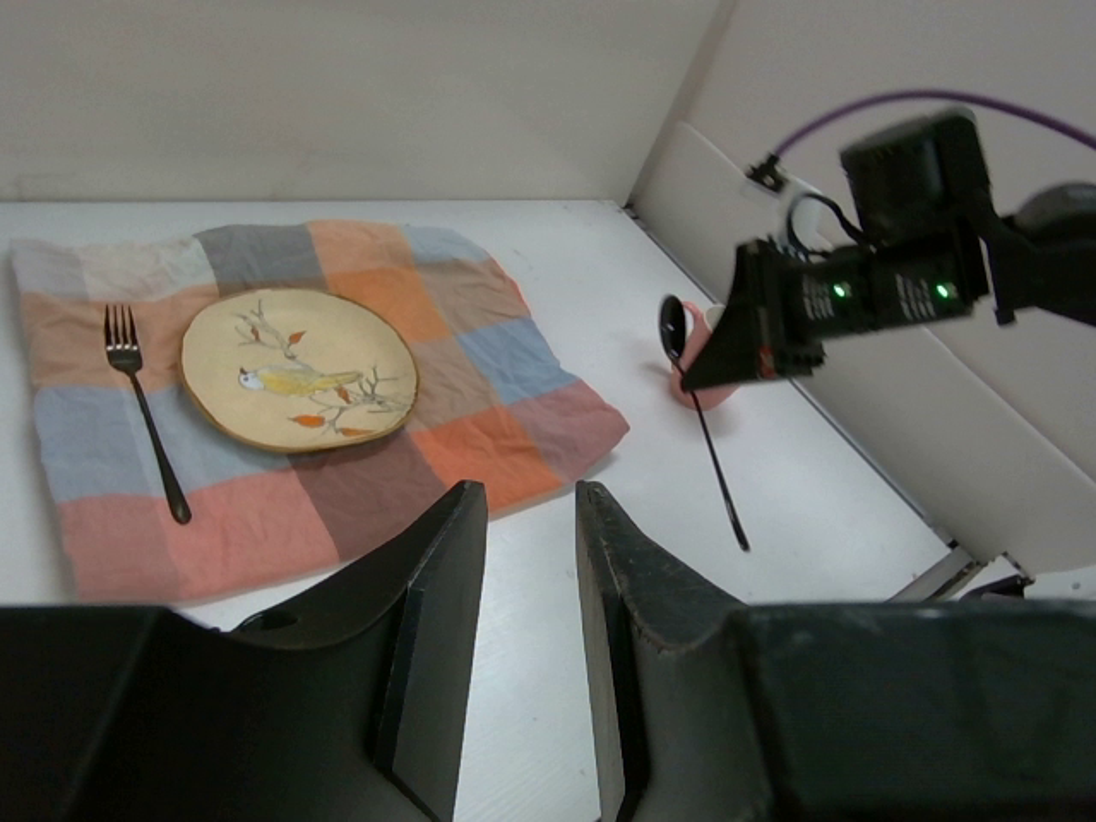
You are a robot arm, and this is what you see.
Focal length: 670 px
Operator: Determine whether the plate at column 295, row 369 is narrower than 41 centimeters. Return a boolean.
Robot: True
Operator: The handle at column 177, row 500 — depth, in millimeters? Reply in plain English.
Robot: The camera sees the handle at column 177, row 500 at a depth of 467 millimeters.
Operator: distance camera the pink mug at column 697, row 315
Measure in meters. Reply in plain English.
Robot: The distance from the camera to the pink mug at column 697, row 315 is 0.720 meters.
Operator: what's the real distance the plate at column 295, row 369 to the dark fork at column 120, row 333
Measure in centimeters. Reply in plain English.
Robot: The straight-line distance between the plate at column 295, row 369 and the dark fork at column 120, row 333 is 13.6 centimeters.
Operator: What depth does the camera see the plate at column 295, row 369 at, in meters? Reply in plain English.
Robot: Measured from the camera, the plate at column 295, row 369 is 0.584 meters away.
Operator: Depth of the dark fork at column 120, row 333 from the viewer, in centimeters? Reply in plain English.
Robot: The estimated depth of the dark fork at column 120, row 333 from the camera is 53.7 centimeters.
